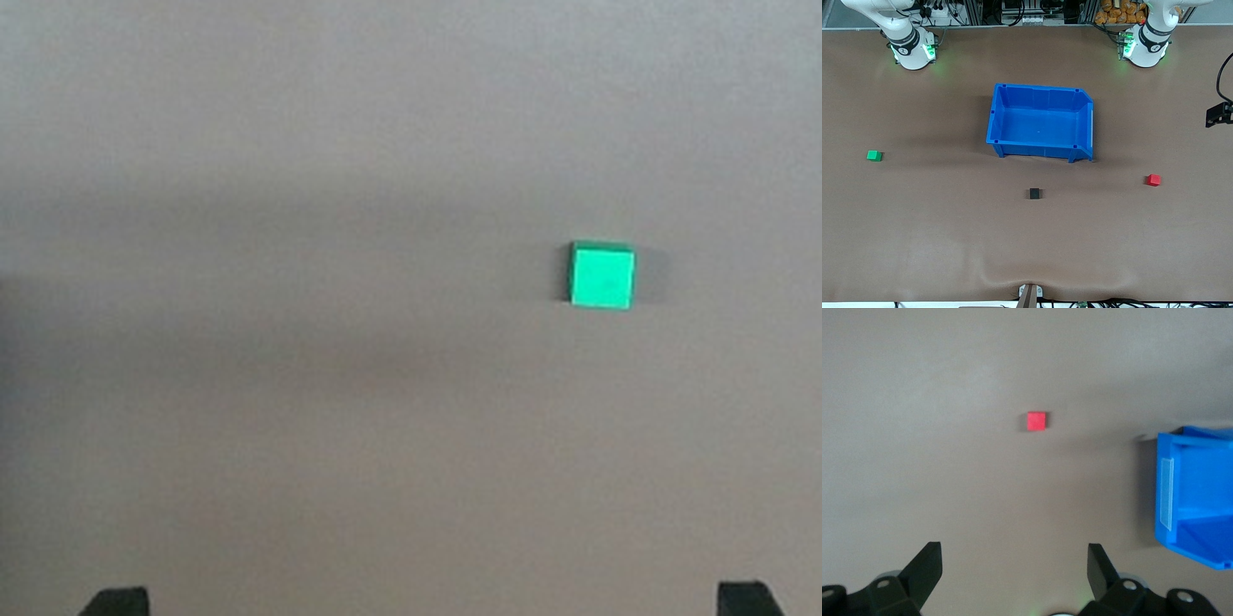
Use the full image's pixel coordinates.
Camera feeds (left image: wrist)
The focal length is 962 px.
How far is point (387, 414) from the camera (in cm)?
64.5
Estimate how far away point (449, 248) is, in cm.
62.2
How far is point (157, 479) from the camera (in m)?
0.66
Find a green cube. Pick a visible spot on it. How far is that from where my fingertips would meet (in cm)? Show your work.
Where the fingertips would meet: at (438, 602), depth ≈ 16.4 cm
Green cube: at (602, 276), depth ≈ 58.9 cm
Forward = object depth − fingertip depth = 58.9 − 16.4 = 42.5 cm
Right of the fingertips ≈ 7.3 cm
Down from the fingertips ≈ -4.6 cm
Total distance = √(forward² + right² + down²) = √(42.5² + 7.3² + (-4.6)²) = 43.4 cm
